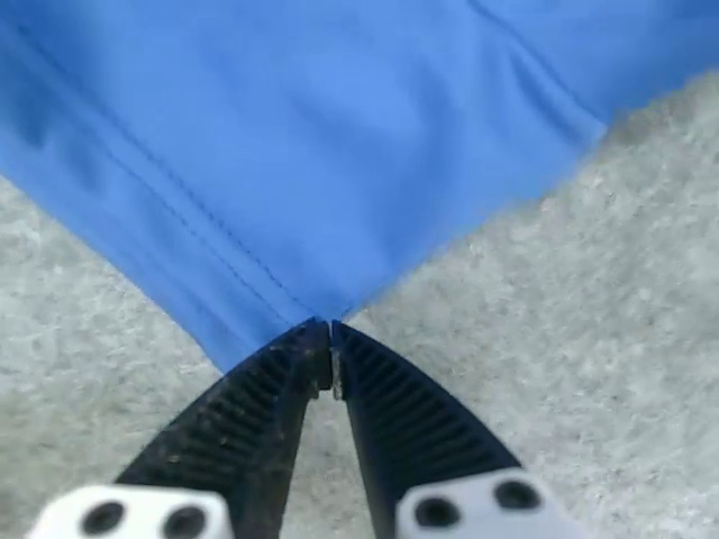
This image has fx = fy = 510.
Question: How far is pixel column 597, row 301 from me, looking through this camera? Use metres. Number only.
Answer: 0.147

Question: Guess how far pixel column 233, row 151 is from the lens. Use metres. Number only.
Answer: 0.117

Question: how far away is pixel column 148, row 174 from the camera in this shot
Use metres. Number only.
Answer: 0.116

